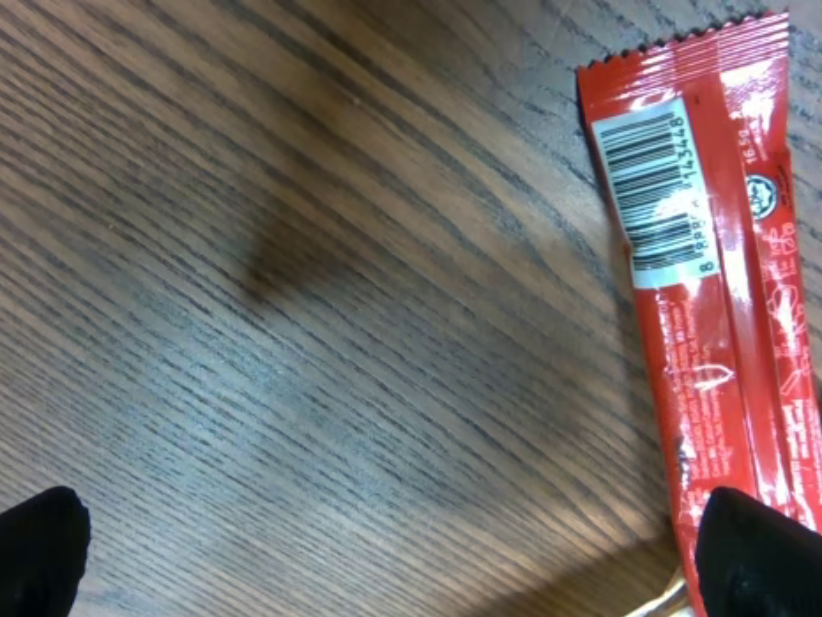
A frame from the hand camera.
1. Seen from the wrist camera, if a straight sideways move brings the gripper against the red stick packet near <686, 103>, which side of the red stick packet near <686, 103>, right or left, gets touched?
Left
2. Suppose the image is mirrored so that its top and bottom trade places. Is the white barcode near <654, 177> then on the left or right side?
Right
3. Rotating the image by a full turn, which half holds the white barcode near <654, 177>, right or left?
Right
